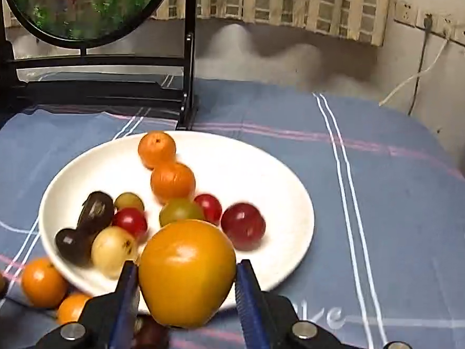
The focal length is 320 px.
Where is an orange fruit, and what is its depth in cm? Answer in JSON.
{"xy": [187, 273], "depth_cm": 10.9}
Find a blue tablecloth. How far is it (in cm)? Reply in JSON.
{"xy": [405, 213], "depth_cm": 30.6}
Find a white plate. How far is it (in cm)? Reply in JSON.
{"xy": [278, 181], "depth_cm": 33.4}
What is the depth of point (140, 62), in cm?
45.3
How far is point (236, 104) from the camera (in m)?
0.53
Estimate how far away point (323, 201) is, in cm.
33.0
